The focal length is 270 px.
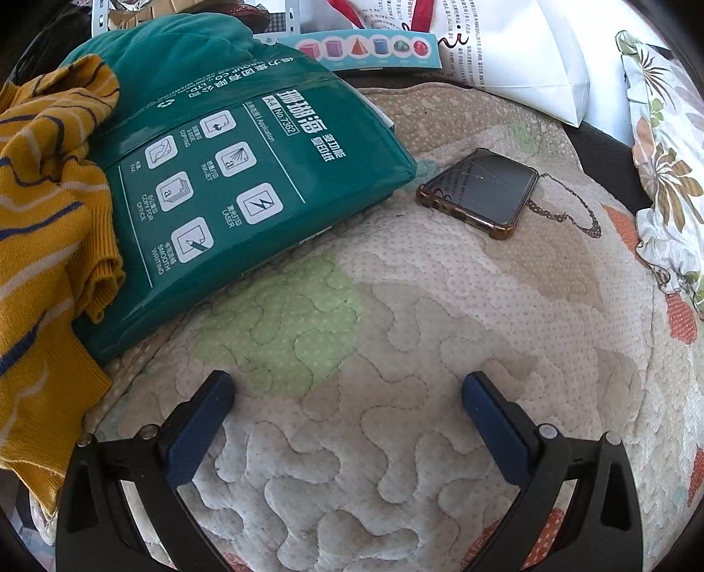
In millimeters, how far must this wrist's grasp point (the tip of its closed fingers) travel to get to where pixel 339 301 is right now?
31

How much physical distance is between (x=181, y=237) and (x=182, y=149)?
0.054 m

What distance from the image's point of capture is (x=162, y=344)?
11.7cm

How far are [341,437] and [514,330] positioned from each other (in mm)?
101

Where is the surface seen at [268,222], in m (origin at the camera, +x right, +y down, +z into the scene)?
(-0.038, -0.034, 0.123)

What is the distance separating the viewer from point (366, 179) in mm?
143

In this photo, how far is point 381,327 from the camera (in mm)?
122

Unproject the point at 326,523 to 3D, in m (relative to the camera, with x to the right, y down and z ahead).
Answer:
(-0.008, 0.082, 0.071)

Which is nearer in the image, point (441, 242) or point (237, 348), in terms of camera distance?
point (237, 348)

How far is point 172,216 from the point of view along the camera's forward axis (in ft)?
0.357

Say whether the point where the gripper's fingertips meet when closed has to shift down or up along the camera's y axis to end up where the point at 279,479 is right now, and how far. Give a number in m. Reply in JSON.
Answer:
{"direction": "down", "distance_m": 0.034}

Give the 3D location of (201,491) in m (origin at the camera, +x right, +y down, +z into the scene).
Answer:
(-0.058, 0.078, 0.074)

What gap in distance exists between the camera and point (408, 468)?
85 mm

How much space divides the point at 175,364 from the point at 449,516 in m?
0.138

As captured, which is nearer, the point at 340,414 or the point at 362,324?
the point at 340,414

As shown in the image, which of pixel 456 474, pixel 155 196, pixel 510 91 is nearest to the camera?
pixel 456 474

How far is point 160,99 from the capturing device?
119 millimetres

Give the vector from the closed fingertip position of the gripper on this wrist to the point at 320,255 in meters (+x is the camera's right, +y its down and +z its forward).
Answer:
(-0.016, -0.056, 0.021)

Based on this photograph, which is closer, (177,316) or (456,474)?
(456,474)

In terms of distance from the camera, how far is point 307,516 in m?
0.072

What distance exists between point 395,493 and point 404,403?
0.123 ft

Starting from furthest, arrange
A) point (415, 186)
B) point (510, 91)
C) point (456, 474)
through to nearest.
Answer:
point (510, 91) > point (415, 186) > point (456, 474)

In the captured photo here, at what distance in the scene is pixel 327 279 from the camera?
14.0cm

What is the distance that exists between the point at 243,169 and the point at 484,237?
15.5cm

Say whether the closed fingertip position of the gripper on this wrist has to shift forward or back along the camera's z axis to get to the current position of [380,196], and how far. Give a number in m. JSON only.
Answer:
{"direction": "forward", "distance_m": 0.023}

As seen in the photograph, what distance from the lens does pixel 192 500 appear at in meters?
0.070

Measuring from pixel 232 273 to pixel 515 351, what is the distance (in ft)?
0.478
